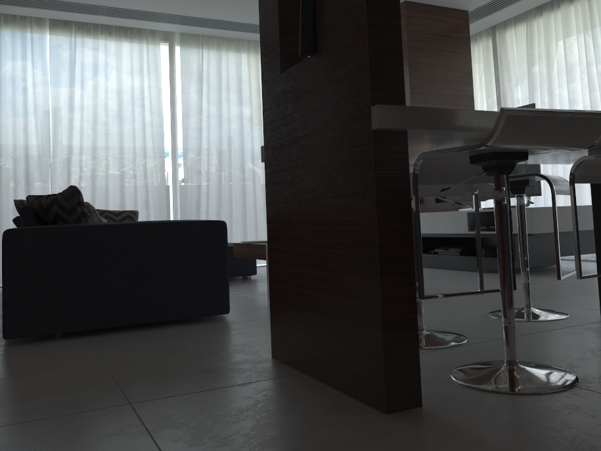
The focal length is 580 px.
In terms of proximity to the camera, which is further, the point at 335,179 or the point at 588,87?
the point at 588,87

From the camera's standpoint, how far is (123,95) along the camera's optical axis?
596 centimetres

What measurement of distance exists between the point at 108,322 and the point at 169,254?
15.8 inches

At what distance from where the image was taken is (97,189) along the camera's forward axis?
5.86m

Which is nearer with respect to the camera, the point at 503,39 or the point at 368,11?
the point at 368,11

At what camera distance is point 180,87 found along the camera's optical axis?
619 cm

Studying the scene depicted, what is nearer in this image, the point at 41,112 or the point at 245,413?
the point at 245,413

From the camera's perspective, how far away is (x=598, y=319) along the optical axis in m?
2.53

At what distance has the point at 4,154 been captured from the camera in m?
5.51

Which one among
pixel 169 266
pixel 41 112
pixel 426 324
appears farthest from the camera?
pixel 41 112

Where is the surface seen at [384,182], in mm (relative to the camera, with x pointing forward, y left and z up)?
(1459, -213, 109)

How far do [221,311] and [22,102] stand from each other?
3.83 metres

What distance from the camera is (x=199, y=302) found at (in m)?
2.89

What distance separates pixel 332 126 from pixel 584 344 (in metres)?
1.24

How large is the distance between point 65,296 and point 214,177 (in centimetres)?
383

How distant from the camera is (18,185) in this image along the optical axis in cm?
557

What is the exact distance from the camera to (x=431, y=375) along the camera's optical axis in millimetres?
1774

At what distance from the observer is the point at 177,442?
134cm

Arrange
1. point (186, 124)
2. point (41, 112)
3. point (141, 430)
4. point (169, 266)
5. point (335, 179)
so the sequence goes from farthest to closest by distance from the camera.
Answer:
point (186, 124), point (41, 112), point (169, 266), point (335, 179), point (141, 430)

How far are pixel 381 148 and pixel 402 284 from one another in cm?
35

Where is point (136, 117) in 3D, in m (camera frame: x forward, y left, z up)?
(6.06, 1.72, 1.14)

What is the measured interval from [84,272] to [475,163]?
1809 millimetres

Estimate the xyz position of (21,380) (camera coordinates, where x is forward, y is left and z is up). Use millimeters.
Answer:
(1951, 906, -501)
